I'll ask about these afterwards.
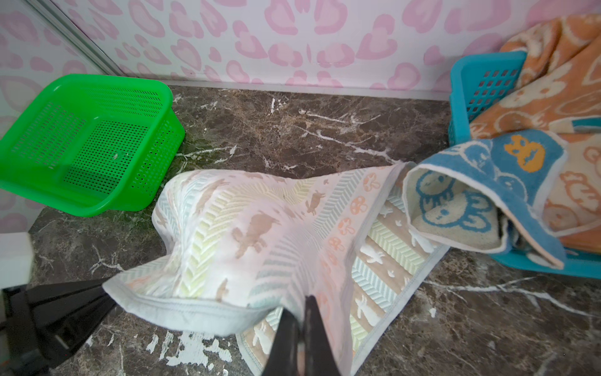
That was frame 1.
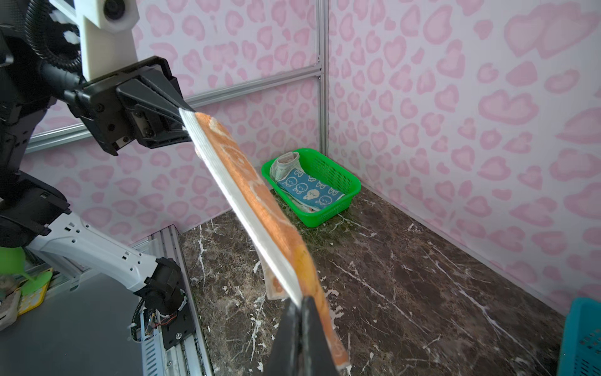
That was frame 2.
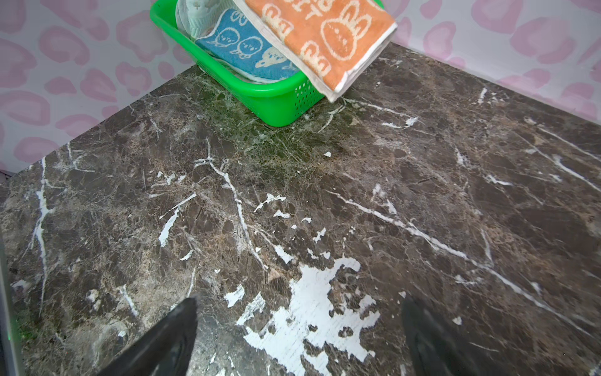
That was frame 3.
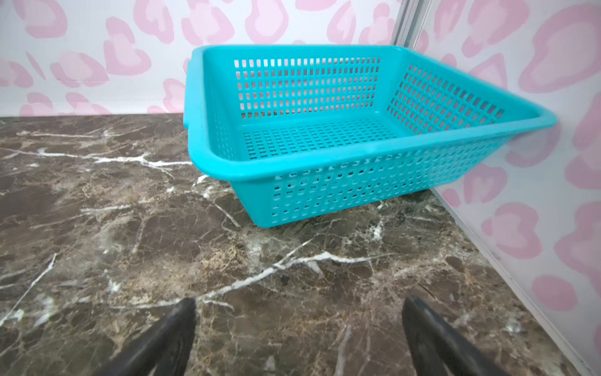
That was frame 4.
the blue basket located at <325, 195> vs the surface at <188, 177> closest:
the blue basket located at <325, 195>
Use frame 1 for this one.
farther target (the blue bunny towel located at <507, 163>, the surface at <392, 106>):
the surface at <392, 106>
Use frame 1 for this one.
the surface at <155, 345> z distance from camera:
333 millimetres
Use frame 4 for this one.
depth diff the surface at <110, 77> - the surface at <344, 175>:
173 millimetres
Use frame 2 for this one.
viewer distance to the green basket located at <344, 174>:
800 millimetres
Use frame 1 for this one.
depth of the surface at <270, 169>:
411 millimetres
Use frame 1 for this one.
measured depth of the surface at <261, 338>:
277 millimetres
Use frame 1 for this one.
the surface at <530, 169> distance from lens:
302 millimetres
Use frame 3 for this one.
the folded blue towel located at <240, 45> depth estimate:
395 millimetres
